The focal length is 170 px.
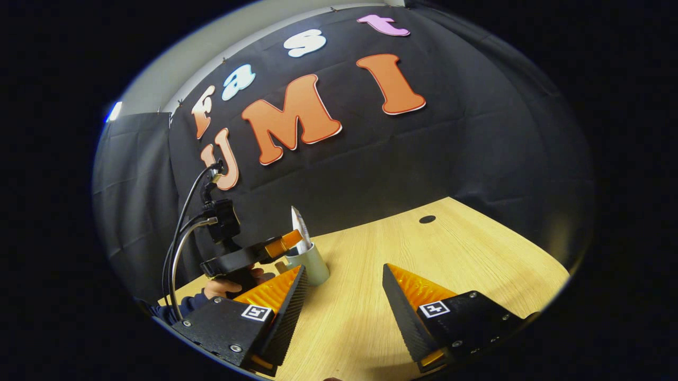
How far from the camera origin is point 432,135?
20.09 inches

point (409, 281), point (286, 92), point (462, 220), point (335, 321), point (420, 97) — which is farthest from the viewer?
point (286, 92)

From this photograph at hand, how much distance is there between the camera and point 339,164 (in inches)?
24.35

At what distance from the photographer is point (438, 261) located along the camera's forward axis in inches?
11.01

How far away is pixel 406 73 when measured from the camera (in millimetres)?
439

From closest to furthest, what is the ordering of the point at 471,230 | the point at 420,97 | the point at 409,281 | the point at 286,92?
the point at 409,281 → the point at 471,230 → the point at 420,97 → the point at 286,92

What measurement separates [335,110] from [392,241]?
1.738 ft

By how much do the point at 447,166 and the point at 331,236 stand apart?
553 millimetres

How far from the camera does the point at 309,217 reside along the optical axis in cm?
72.6

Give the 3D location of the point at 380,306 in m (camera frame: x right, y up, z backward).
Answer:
(0.066, -0.210, -0.223)

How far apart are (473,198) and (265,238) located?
1031mm

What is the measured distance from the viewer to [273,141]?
0.627 meters

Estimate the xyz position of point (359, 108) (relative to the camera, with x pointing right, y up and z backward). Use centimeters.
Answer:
(6.7, 34.8, -52.8)

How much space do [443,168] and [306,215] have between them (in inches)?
23.46

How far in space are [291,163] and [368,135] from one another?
326 millimetres

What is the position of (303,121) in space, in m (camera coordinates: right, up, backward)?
(-0.140, 0.317, -0.578)

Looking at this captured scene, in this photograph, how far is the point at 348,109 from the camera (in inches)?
21.08

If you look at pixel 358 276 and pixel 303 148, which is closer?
pixel 358 276

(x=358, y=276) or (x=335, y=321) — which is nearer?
(x=335, y=321)

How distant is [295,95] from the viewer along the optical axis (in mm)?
544

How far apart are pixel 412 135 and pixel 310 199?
1.595 feet

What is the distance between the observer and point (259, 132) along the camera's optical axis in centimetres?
62.3

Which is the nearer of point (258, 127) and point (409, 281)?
point (409, 281)
